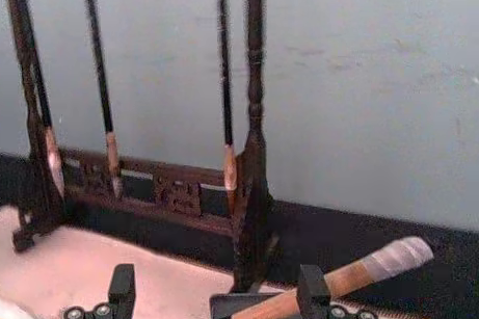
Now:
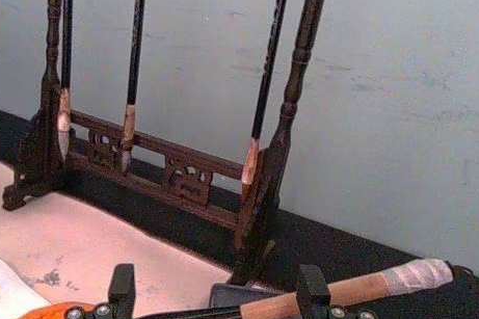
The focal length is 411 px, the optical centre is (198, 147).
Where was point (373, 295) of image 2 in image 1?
[358, 284]
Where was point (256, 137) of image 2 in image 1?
[229, 143]
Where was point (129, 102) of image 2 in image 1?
[107, 130]
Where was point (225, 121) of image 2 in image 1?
[215, 125]
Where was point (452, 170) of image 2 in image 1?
[445, 133]
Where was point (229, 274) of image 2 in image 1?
[233, 281]
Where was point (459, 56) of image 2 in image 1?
[427, 17]
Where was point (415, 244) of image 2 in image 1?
[424, 213]
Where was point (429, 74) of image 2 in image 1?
[401, 41]
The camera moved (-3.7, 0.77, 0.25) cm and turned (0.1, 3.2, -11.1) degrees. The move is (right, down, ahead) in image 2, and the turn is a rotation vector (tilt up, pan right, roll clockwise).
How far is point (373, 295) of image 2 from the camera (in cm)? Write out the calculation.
In image 1: (358, 284)
Lens distortion: small
With the camera's turn undone = (358, 284) rotated by (-0.1, -3.2, 11.1) degrees = (304, 308)
Shift in x = 304 - 373 = -69 px
Pixels from centre = 304 - 198 = 106 px
Depth = (focal length * move right - pixels from centre * move ahead) / shift = (411 * (-3.7) - 106 * 0.25) / (-69) = (-1520.7 - 26.5) / (-69) = -1547.2 / (-69) = 22.4 cm
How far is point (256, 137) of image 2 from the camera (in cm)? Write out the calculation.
In image 1: (229, 143)
Lens distortion: small
With the camera's turn undone = (229, 143) rotated by (-0.1, -3.2, 11.1) degrees = (206, 148)
Shift in x = 206 - 256 = -50 px
Pixels from centre = 206 - 198 = 8 px
Depth = (focal length * move right - pixels from centre * move ahead) / shift = (411 * (-3.7) - 8 * 0.25) / (-50) = (-1520.7 - 2) / (-50) = -1522.7 / (-50) = 30.5 cm
